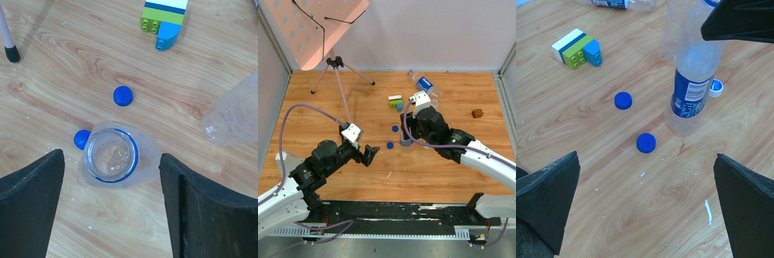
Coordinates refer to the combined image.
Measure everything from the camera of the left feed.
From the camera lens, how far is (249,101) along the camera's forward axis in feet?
0.68

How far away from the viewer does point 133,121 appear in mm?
357

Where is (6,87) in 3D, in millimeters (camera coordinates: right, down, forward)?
(-202, -68, 372)

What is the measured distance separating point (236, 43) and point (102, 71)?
0.732 ft

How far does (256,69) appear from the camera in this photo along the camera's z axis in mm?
370

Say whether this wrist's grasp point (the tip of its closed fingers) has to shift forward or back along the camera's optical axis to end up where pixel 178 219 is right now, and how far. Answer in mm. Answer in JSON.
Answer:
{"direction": "back", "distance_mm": 50}

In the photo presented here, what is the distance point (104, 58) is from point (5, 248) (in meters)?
0.34

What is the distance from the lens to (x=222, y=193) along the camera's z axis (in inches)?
3.14

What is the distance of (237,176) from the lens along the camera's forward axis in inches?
13.34

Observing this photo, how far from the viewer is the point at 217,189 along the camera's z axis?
0.283ft

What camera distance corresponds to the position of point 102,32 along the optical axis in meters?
0.39

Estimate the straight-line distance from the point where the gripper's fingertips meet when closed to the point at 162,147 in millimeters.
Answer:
209

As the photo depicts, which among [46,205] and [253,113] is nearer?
[46,205]

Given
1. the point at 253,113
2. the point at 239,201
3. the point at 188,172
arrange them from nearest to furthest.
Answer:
the point at 239,201
the point at 188,172
the point at 253,113

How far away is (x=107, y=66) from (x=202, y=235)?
0.34m

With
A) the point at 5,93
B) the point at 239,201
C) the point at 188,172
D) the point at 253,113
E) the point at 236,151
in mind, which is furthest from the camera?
the point at 5,93

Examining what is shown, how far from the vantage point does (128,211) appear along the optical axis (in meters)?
0.33

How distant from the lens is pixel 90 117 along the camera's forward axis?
1.180 feet

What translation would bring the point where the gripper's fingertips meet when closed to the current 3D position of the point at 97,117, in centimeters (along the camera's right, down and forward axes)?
(-3.8, -3.5, 21.0)

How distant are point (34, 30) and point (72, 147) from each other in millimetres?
216

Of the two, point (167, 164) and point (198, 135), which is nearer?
point (167, 164)

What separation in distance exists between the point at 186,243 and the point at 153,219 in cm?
25.7

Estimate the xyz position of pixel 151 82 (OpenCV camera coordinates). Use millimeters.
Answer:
(35, -74, 369)

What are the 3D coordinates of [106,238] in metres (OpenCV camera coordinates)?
(-0.033, 0.155, 0.325)

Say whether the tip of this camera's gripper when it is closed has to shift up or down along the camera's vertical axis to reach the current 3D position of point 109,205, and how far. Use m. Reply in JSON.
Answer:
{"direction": "down", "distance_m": 0.094}

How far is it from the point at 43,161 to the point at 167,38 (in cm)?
29.3

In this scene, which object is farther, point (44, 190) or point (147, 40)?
point (147, 40)
